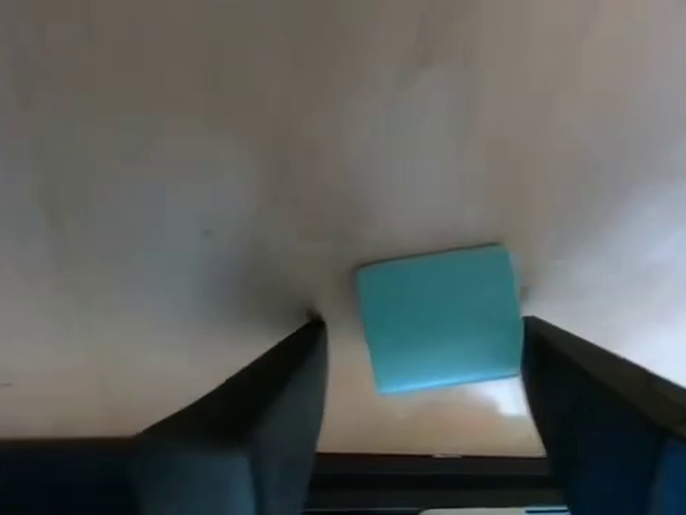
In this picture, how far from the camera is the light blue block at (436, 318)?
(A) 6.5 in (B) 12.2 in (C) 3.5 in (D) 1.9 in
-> C
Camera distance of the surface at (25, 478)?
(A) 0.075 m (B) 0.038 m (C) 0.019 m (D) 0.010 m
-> B
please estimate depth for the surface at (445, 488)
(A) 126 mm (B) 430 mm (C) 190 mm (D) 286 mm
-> C
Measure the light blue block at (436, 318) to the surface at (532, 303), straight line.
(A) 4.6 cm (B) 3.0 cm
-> B
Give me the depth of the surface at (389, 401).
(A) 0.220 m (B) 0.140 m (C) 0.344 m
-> B
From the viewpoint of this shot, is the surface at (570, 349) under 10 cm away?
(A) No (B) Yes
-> B
